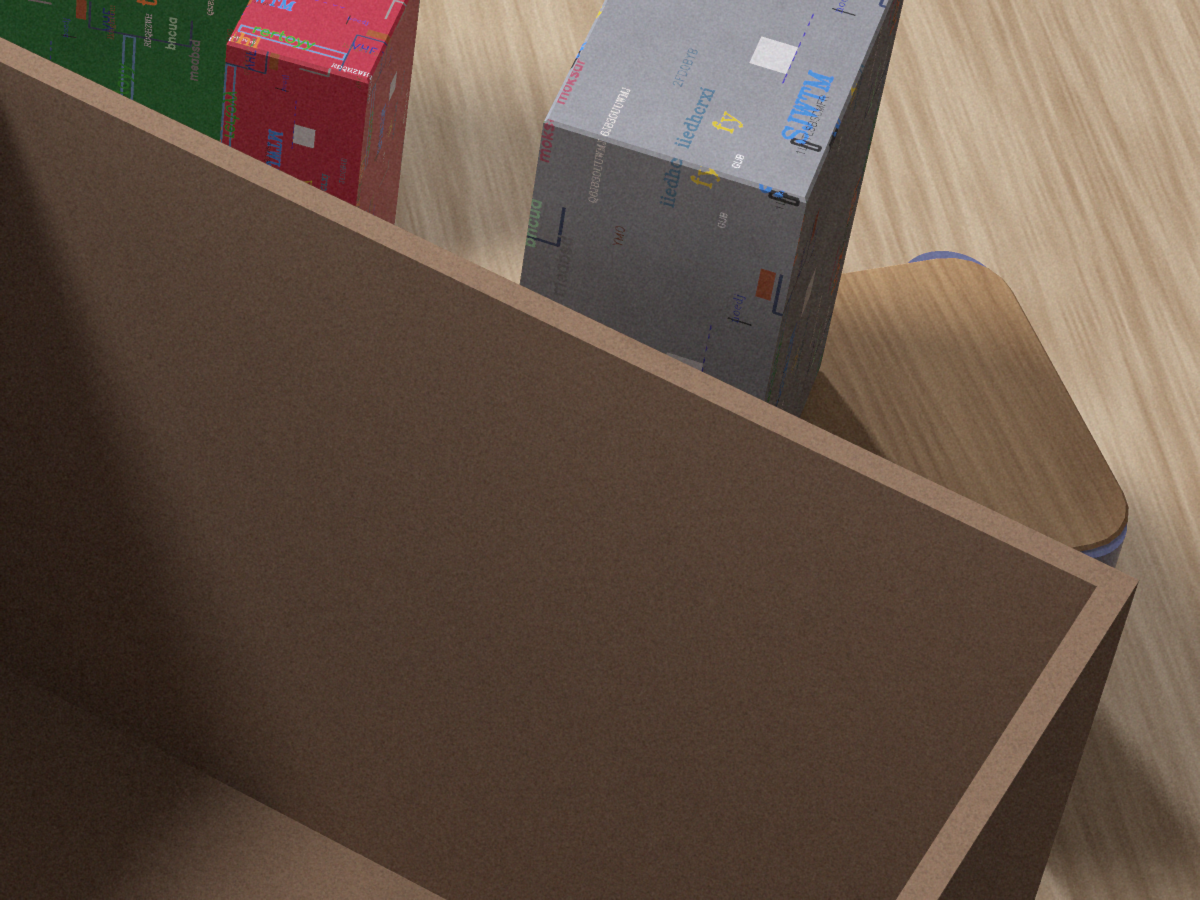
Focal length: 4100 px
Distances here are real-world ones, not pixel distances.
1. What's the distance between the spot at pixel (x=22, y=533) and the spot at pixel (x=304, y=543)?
They're about 9.6 centimeters apart.
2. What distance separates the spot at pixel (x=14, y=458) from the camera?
It's about 104.2 centimeters away.
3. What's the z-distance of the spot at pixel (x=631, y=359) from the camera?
I'd estimate 90.6 centimeters.
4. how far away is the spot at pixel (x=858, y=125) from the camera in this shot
Looks like 97.9 centimeters.
